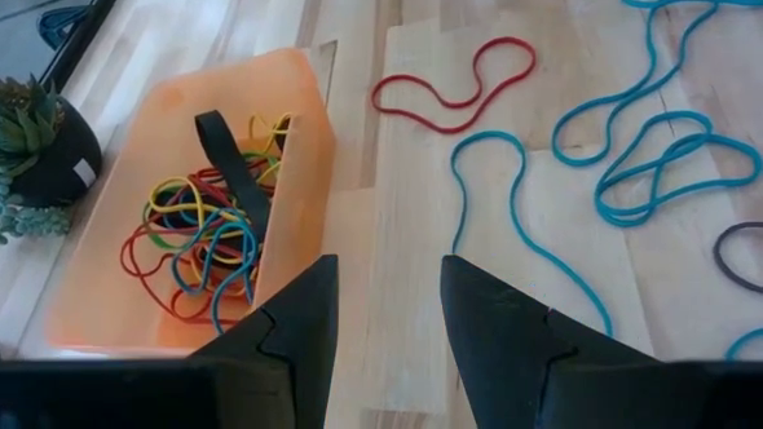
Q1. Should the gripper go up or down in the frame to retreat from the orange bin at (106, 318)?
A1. Up.

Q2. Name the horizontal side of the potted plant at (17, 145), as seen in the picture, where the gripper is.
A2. Right.

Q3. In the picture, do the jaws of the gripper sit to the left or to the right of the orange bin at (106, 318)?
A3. Right.

